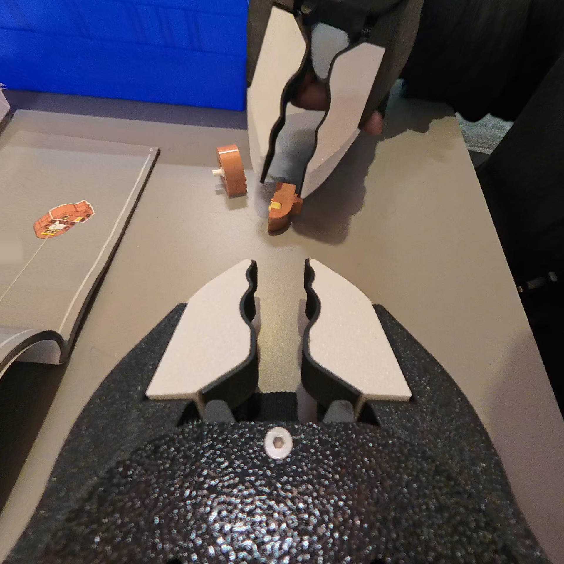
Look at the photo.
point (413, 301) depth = 0.183 m.
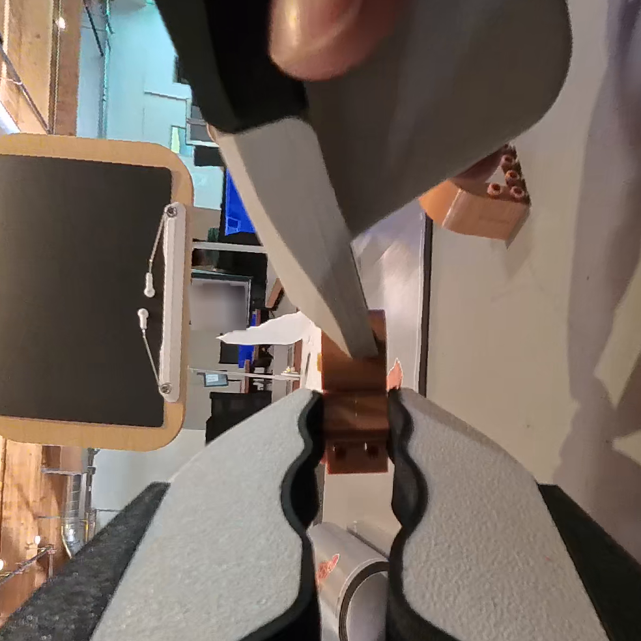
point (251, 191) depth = 0.097 m.
